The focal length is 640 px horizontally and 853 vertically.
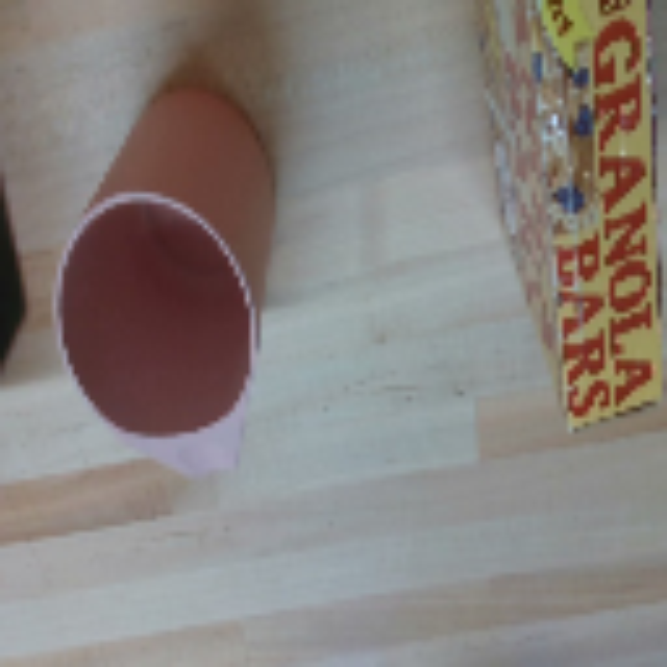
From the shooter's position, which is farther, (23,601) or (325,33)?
(23,601)

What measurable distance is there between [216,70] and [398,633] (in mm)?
303

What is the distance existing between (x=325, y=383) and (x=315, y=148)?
10.6 centimetres

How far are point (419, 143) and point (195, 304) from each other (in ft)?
0.44

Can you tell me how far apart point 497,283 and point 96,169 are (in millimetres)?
220

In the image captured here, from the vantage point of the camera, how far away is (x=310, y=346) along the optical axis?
37.4 centimetres

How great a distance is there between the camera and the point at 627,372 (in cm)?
23.6

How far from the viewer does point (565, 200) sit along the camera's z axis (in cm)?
21.4

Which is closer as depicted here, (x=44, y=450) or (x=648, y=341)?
(x=648, y=341)

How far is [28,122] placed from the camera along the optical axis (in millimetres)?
328

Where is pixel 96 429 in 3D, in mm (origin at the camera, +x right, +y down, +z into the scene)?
(-143, 44, 388)

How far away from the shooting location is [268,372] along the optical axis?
1.244 ft

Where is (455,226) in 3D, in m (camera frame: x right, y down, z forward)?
(0.066, -0.043, 0.349)

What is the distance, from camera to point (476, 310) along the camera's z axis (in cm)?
36.7

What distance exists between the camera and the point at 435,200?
1.131 ft

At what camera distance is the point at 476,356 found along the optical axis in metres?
0.38

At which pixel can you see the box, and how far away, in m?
(581, 205), 0.214 m

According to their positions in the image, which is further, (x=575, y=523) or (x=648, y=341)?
(x=575, y=523)
